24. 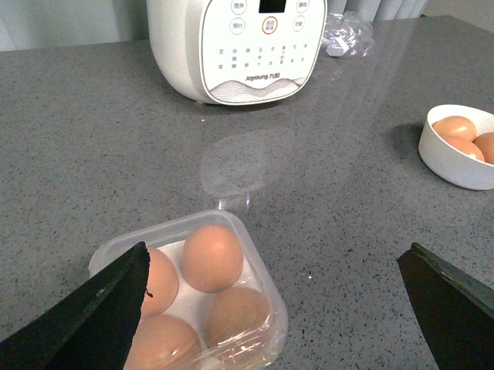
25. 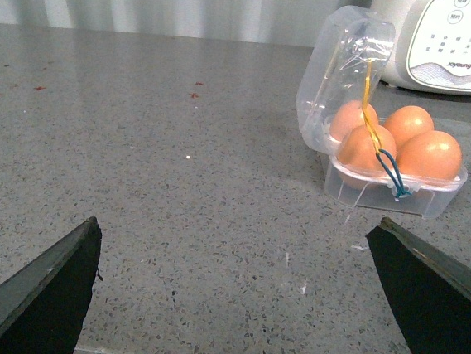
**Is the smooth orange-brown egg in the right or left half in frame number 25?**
right

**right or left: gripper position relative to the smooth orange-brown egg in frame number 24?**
right

